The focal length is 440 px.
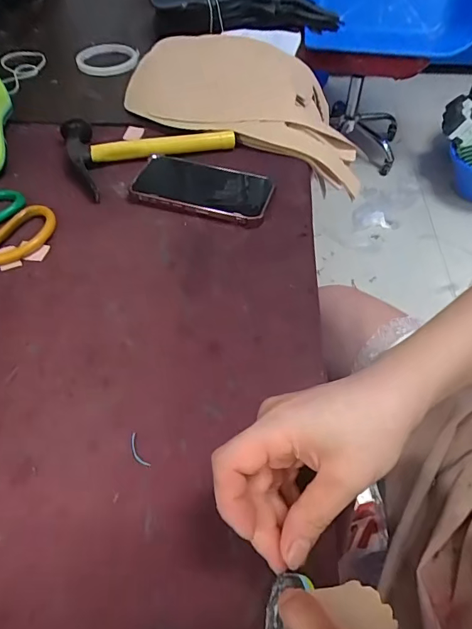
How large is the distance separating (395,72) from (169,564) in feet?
4.92

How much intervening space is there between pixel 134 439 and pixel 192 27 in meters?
0.74

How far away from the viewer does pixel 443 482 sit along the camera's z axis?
1.188 feet

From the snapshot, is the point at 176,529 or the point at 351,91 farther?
the point at 351,91

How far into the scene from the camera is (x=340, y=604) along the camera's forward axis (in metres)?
0.21

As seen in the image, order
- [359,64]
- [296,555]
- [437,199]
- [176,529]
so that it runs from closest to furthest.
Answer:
[296,555] < [176,529] < [359,64] < [437,199]

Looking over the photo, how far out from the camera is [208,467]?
29.9cm

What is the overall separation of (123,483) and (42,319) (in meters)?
0.17

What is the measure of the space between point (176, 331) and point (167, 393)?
60 mm

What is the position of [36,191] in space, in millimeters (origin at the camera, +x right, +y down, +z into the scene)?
(-220, -136, 483)

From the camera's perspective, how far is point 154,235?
1.459 feet

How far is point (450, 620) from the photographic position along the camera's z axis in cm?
31.2

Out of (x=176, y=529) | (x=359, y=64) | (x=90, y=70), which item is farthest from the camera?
(x=359, y=64)

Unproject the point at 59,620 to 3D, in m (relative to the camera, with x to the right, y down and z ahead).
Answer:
(-0.099, 0.172, 0.246)

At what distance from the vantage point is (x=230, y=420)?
0.32 meters

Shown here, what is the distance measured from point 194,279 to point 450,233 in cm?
126.6

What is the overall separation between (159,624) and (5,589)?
93 mm

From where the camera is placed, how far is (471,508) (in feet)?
1.07

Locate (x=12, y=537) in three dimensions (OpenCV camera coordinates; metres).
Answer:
(-0.138, 0.138, 0.272)

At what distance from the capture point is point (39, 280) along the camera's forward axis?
40.8 cm

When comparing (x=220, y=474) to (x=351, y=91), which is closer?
(x=220, y=474)

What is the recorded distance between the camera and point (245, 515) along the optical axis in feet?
0.75

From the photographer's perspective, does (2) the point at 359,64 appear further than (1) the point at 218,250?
Yes
